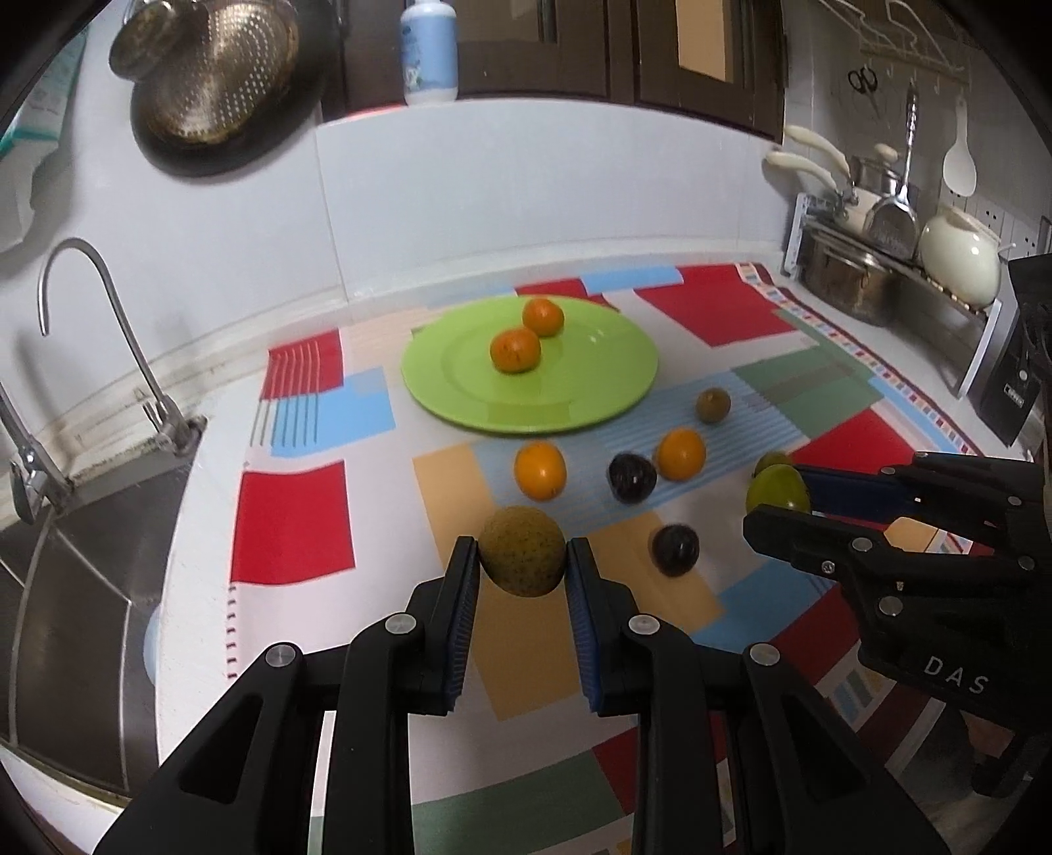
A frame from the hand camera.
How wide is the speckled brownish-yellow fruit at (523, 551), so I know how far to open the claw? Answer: About 2.4 cm.
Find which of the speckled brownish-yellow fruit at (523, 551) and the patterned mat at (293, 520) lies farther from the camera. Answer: The patterned mat.
